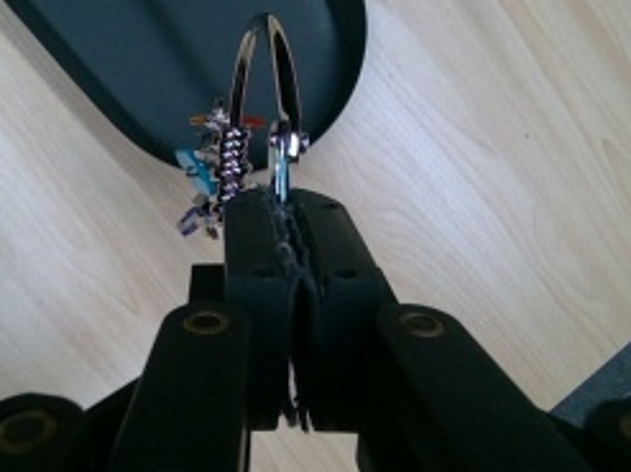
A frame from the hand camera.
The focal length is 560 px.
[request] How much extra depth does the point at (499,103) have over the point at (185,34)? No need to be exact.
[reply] about 6 cm
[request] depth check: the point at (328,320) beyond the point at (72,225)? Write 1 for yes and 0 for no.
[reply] 0
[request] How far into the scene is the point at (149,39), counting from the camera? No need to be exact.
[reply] about 30 cm
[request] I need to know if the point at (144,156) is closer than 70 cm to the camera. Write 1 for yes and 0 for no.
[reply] 1
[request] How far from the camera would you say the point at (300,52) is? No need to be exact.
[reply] about 32 cm
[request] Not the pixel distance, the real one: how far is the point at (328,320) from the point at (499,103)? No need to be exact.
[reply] about 32 cm
